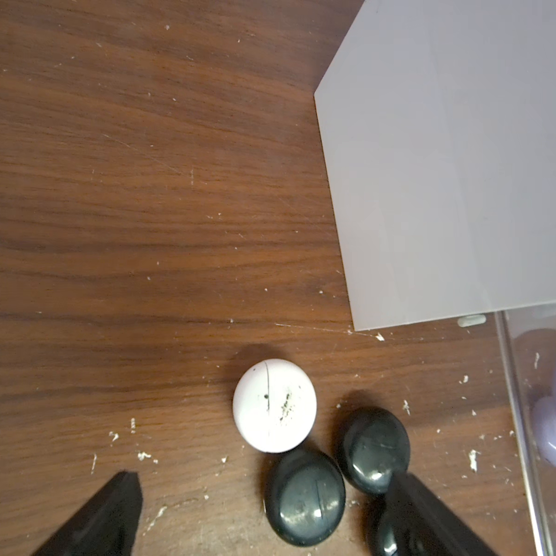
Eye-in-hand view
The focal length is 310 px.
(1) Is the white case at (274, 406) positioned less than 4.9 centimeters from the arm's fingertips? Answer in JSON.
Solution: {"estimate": false}
